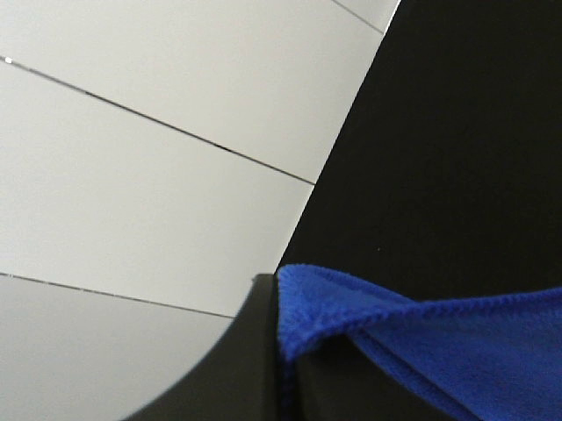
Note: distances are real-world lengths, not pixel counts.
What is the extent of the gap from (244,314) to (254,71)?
2.683 ft

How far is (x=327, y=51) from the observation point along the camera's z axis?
0.92 m

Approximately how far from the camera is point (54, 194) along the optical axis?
2.569 feet

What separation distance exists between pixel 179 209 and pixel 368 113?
441 mm

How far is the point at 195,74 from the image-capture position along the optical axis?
821mm

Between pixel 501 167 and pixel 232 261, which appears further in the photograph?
pixel 232 261

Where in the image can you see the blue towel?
(457, 352)

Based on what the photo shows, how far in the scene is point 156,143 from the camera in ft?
2.71

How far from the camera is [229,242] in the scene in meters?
0.95

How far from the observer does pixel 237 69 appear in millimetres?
851

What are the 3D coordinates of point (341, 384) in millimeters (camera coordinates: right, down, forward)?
(10, 30, 68)

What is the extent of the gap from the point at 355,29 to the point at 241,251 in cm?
54.2

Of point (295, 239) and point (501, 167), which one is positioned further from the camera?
point (295, 239)

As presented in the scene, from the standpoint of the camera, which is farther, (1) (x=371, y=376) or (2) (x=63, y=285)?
(2) (x=63, y=285)

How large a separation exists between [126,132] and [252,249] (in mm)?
371

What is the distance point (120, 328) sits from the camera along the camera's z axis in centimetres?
88.2

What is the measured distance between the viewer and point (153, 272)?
90.4 cm

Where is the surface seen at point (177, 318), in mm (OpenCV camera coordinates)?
(-226, 285, 973)
